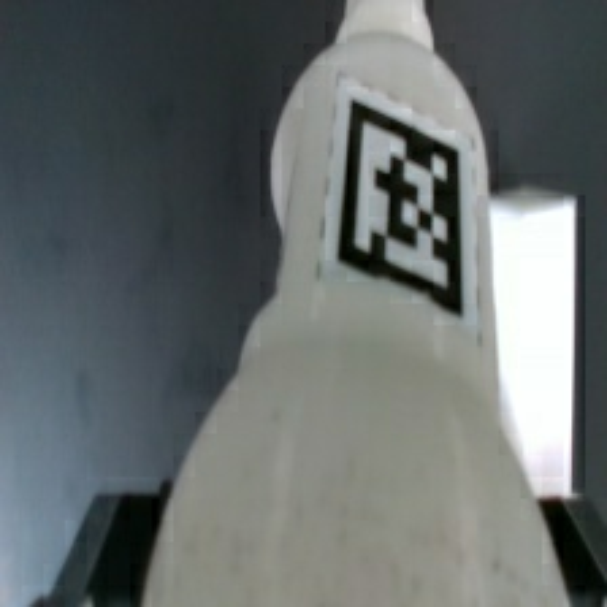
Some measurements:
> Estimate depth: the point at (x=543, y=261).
0.157 metres.
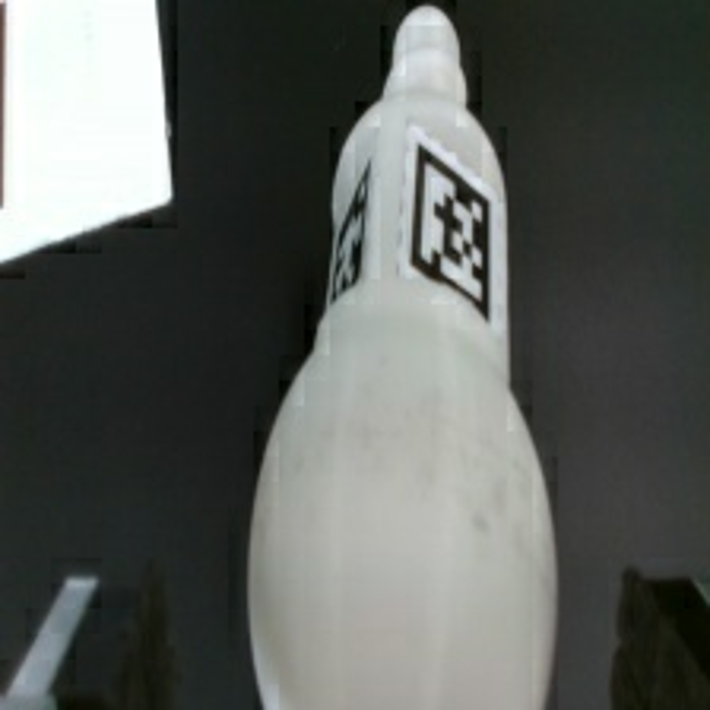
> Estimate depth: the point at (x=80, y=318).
0.146 metres.
